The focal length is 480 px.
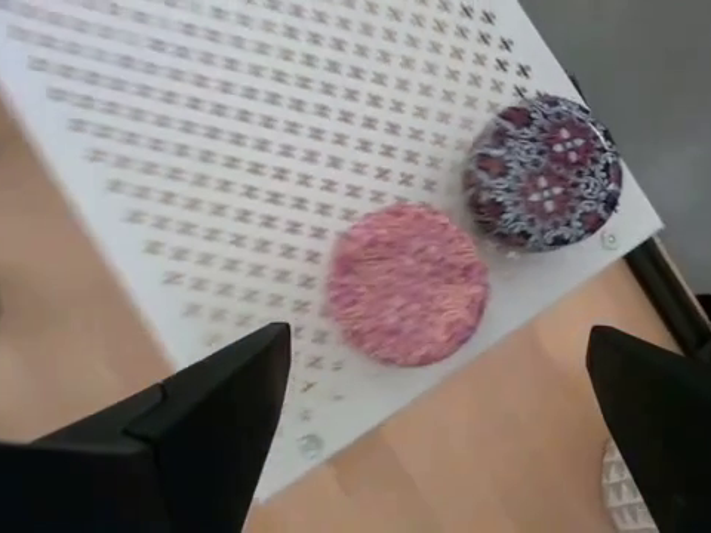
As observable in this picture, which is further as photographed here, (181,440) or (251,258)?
(251,258)

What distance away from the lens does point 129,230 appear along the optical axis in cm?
21.8

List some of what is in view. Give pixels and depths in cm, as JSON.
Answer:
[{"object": "purple candle stick holder", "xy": [545, 172], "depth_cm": 18.2}, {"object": "pink candle stick holder", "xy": [408, 285], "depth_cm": 17.7}]

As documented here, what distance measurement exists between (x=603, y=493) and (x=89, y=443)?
0.41 m

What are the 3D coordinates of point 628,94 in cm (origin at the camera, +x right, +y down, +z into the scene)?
(72.2, -45.6, 119.6)

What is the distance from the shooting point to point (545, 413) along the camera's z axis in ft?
1.20

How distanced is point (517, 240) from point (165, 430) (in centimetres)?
15.8

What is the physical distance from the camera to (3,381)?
360mm

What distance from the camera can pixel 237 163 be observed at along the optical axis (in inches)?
8.76

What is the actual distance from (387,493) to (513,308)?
21.4cm

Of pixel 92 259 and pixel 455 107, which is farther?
pixel 92 259

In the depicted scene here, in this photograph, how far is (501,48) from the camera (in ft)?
0.75

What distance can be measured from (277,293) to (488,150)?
10.9 centimetres

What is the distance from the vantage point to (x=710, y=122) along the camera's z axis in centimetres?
119.8

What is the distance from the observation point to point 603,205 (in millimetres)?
183

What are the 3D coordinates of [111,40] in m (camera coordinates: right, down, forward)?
(-0.109, -0.102, 0.226)

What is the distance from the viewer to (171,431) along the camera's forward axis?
64mm

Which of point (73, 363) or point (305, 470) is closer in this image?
point (305, 470)
